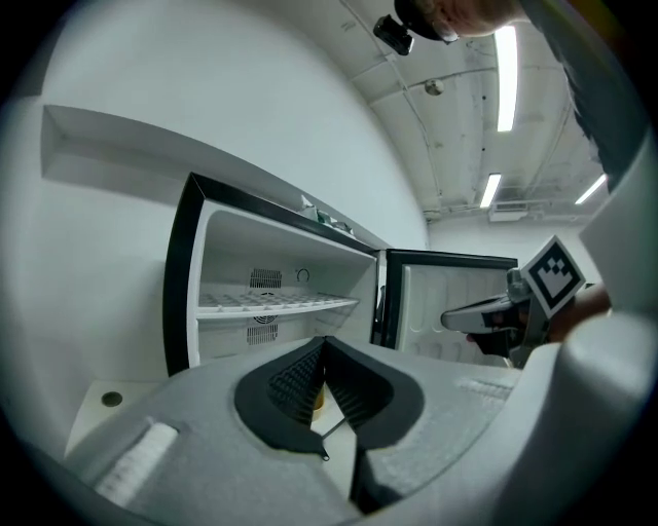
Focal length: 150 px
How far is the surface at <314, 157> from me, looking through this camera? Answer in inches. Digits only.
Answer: 23.3
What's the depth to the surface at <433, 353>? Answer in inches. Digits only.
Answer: 12.5
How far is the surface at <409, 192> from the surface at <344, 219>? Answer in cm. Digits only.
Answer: 203.3
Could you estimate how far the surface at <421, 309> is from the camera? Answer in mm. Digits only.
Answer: 341
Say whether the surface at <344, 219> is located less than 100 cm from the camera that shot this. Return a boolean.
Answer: True
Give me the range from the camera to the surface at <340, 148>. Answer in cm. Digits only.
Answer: 75.5
